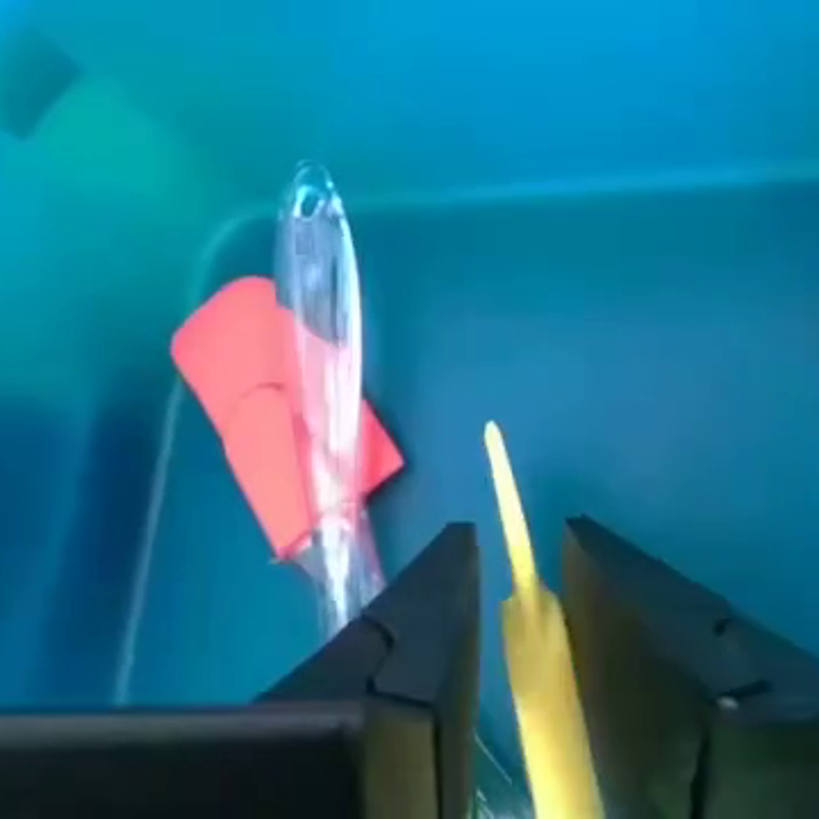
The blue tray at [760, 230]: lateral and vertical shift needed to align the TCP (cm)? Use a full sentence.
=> The planar move that aligns the end effector with the blue tray at [760, 230] is 4.4 cm to the right and 4.3 cm up.
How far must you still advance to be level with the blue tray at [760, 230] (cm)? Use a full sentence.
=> The forward offset of the blue tray at [760, 230] from the gripper's fingertips along the tool axis is 3.2 cm.
